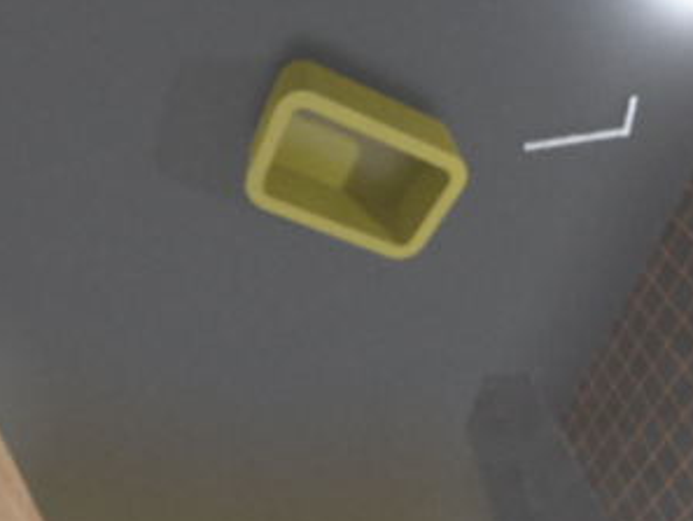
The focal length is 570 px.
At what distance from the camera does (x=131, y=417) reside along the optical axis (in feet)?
1.55

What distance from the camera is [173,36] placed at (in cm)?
30.6

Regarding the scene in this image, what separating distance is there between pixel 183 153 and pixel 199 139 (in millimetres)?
14

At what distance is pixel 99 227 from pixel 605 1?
31.4 cm

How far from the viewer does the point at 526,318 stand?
43.6cm

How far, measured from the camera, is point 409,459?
52.9 centimetres

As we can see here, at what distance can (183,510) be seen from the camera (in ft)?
1.84

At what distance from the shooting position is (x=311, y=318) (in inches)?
16.60

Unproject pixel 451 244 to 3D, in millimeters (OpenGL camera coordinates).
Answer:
(69, 9, -393)

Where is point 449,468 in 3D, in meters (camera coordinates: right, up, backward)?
(0.098, -0.202, -0.541)

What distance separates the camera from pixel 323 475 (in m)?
0.54

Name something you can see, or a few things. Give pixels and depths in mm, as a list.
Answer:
- tray (351,164): 351 mm
- hex key (589,136): 354 mm

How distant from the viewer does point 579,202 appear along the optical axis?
382 mm
